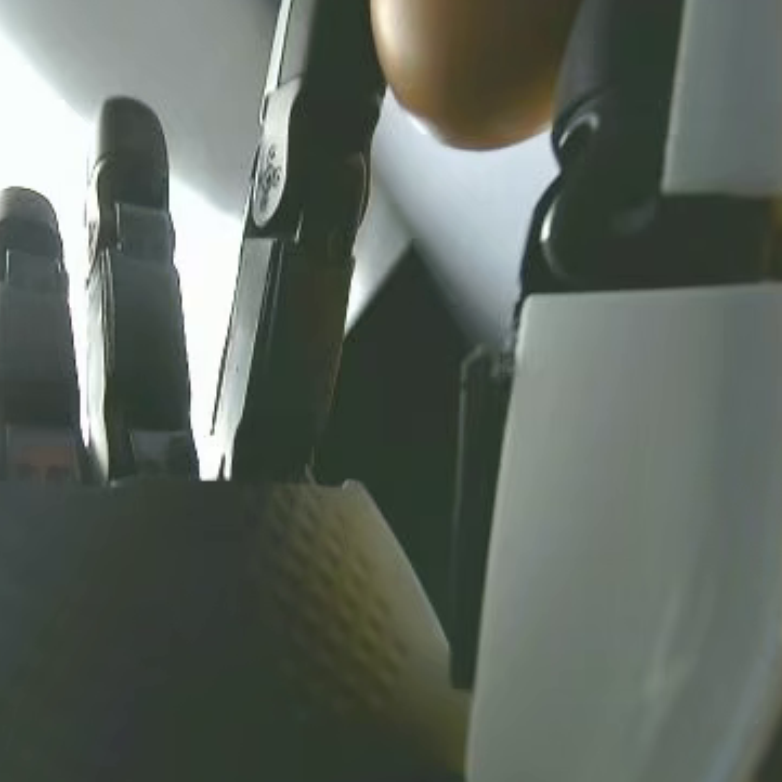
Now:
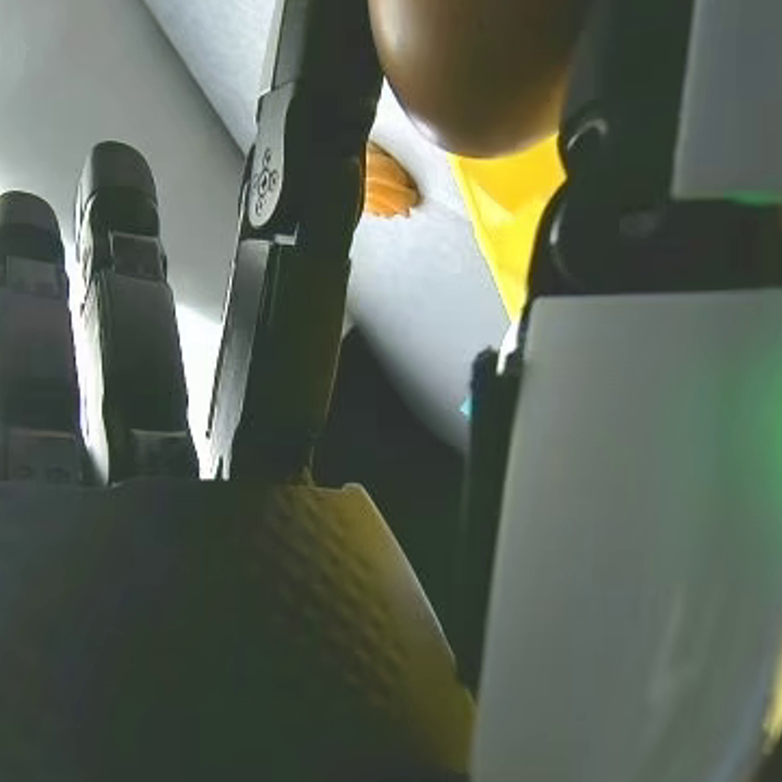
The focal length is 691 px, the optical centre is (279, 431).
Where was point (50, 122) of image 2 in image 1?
[92, 5]
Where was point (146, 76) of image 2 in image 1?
out of view
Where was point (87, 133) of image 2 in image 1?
[132, 18]
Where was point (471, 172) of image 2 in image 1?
out of view
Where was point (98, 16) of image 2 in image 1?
out of view
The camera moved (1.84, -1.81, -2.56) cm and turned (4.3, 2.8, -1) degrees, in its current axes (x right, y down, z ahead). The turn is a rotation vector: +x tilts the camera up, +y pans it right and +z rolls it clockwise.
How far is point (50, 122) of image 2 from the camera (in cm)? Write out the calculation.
In image 1: (92, 5)
Lens distortion: too large to triangulate
Estimated depth ≈ 35.7 cm
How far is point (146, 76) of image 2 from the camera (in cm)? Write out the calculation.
In image 1: out of view, so can't triangulate
Estimated depth ≈ 37.9 cm
